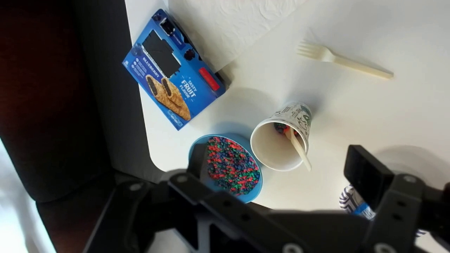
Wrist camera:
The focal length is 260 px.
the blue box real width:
0.20 m
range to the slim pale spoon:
0.39 m
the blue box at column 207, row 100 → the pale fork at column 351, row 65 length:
0.26 m
